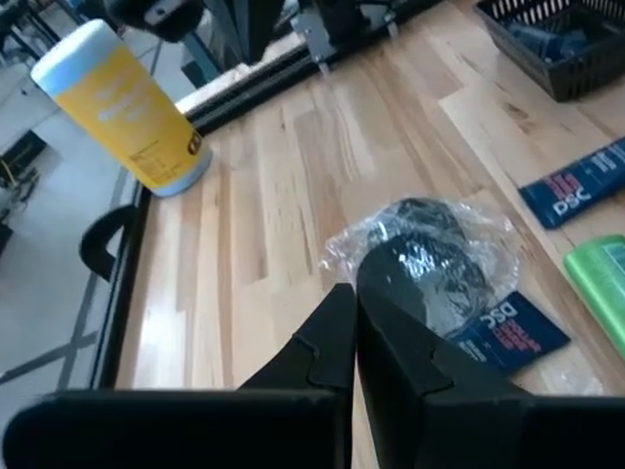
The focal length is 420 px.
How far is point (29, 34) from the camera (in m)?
5.030
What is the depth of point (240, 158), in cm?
58.2
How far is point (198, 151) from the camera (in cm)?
59.5
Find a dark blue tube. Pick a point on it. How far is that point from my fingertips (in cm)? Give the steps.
Where the fingertips would meet: pixel (353, 312), depth ≈ 11.0 cm
Dark blue tube: pixel (607, 170), depth ≈ 29.3 cm
Ahead = object depth - fingertip depth = 29.3 - 11.0 = 18.3 cm
Right of the fingertips ≈ 19.5 cm
Down from the fingertips ≈ -6.7 cm
Straight-line distance = √(ahead² + right² + down²) = √(18.3² + 19.5² + (-6.7)²) = 27.6 cm
